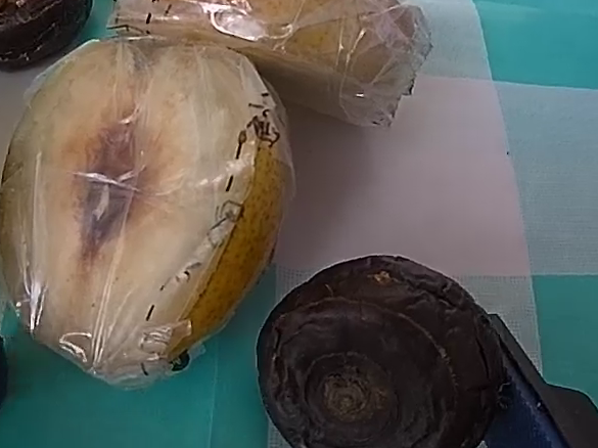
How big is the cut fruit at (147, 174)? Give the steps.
Actual size ≈ 5.7 cm
Endpoints: (91, 372), (185, 45)
Size in the image = sqrt((185 - 91)^2 + (372 - 45)^2) = 340 px
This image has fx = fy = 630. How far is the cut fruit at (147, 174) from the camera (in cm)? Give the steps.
Distance = focal length * actual size / size in the image = 630 * 5.7 / 340 = 10.6 cm
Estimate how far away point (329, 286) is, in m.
0.096
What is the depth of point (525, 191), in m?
0.139
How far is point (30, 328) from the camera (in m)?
0.108
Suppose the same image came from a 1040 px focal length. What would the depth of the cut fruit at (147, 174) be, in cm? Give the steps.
Distance = focal length * actual size / size in the image = 1040 * 5.7 / 340 = 17.4 cm
